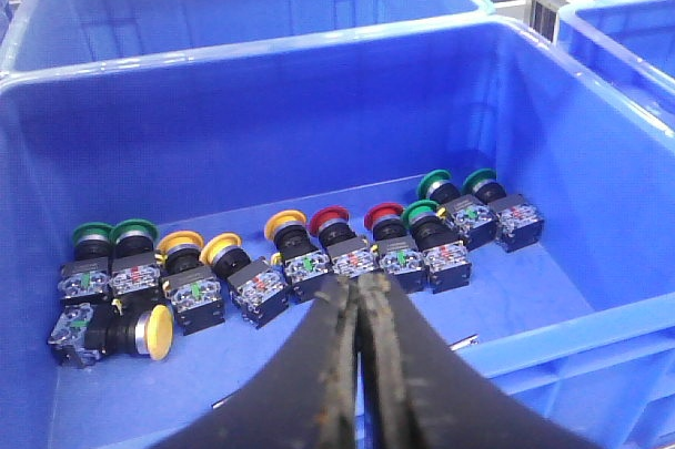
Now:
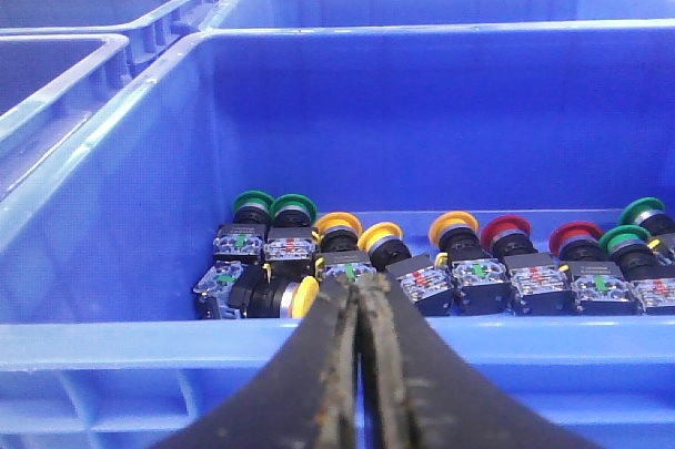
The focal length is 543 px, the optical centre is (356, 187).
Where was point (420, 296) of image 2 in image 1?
[260, 300]
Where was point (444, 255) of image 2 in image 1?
[278, 255]
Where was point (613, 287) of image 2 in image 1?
[410, 259]
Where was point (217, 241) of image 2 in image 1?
[61, 284]
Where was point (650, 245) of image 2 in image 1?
[438, 214]
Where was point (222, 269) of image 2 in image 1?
[73, 314]
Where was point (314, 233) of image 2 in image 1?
[157, 255]
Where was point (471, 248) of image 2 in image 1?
[300, 244]
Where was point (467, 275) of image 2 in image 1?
[298, 271]
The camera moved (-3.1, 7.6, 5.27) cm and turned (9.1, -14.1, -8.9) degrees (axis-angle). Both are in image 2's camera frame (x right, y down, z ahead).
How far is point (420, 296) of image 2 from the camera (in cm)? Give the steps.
Match in image 1: (260, 300)
Lens distortion: small
With the camera's turn undone = (260, 300) rotated by (-9.1, 14.1, 8.9) degrees = (370, 385)
Parallax in y = 385 - 296 = 89 px
Pixels from centre = 385 - 187 = 198 px
Depth = (focal length · move down - pixels from centre · move ahead) / parallax = (543 · 7.6 - 198 · 5.27) / 89 = (4126.8 - 1043.46) / 89 = 3083.34 / 89 = 34.6 cm
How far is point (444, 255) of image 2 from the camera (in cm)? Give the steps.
Match in image 1: (278, 255)
Lens distortion: small
With the camera's turn undone = (278, 255) rotated by (-9.1, 14.1, 8.9) degrees = (395, 341)
Parallax in y = 341 - 255 = 86 px
Pixels from centre = 341 - 187 = 154 px
Depth = (focal length · move down - pixels from centre · move ahead) / parallax = (543 · 7.6 - 154 · 5.27) / 86 = (4126.8 - 811.58) / 86 = 3315.22 / 86 = 38.5 cm
